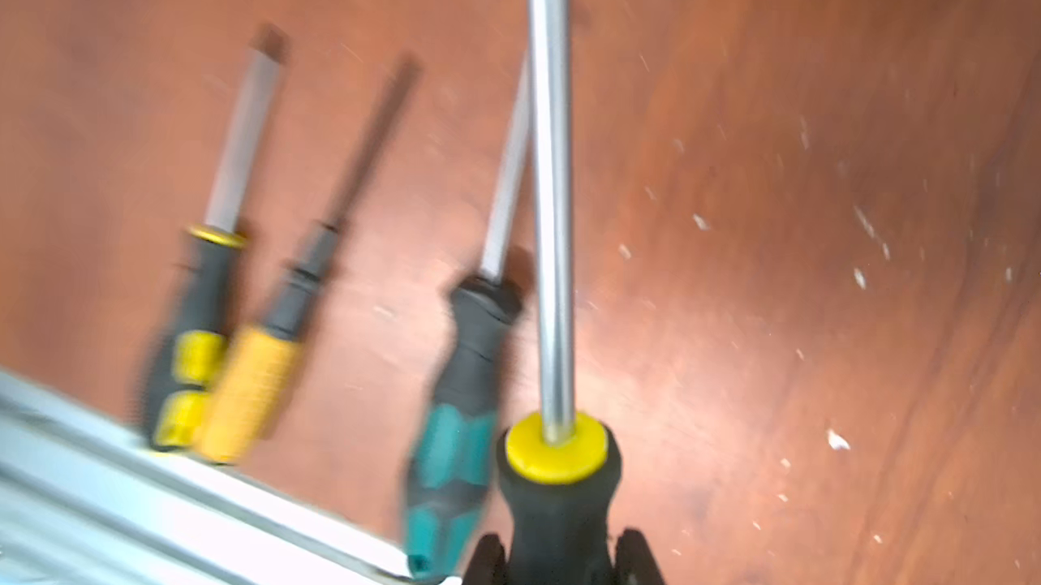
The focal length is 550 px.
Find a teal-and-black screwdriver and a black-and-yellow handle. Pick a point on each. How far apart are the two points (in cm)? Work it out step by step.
Teal-and-black screwdriver: at (447, 468), depth ≈ 19.3 cm
Black-and-yellow handle: at (193, 342), depth ≈ 20.9 cm
Gap across the image ≈ 10.8 cm
Depth gap = 20.9 - 19.3 = 1.6 cm
Distance = √(gap across the image² + depth gap²) = √(10.8² + 1.6²) = 10.9 cm
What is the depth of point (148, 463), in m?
0.24
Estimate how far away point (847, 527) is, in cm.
20.6
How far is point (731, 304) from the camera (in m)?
0.20
